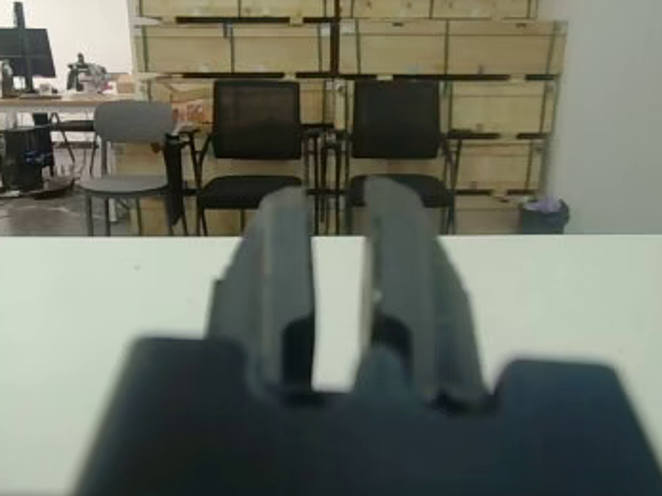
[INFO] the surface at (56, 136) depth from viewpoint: 4077 mm
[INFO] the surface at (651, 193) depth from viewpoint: 2586 mm
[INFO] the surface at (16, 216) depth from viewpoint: 3625 mm
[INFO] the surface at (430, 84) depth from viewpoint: 2605 mm
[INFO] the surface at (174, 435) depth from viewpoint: 54 mm
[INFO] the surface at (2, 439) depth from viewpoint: 316 mm
